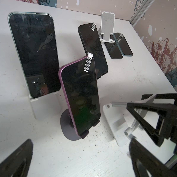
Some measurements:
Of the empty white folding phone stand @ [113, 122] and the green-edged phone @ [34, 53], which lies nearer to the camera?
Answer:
The green-edged phone.
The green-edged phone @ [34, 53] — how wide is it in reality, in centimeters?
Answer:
Around 7.0 centimeters.
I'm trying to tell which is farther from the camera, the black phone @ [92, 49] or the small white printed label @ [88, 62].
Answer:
The black phone.
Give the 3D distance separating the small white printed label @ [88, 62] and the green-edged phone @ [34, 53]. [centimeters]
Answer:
Around 10.1 centimeters.
